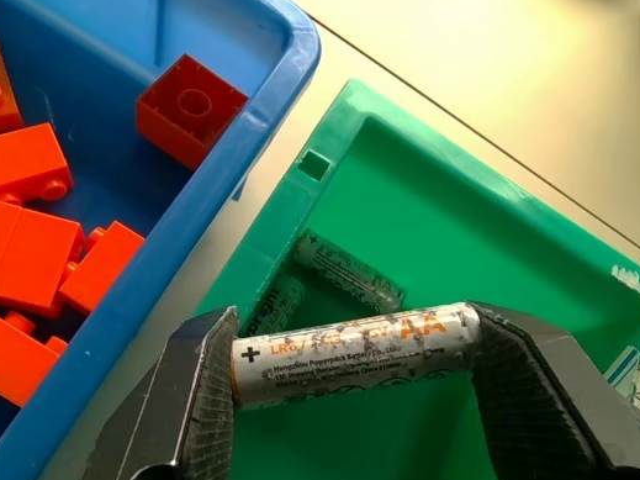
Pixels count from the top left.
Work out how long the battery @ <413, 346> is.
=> About 4.6 cm.
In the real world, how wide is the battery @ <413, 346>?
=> About 1.3 cm.
